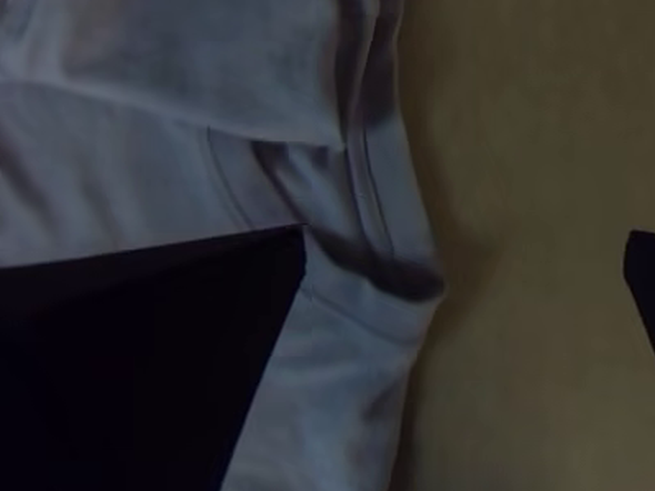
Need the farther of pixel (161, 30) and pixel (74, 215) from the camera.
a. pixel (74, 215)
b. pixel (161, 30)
a.
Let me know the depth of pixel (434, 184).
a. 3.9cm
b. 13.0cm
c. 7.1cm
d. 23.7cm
d.
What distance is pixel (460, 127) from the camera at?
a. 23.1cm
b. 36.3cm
a.
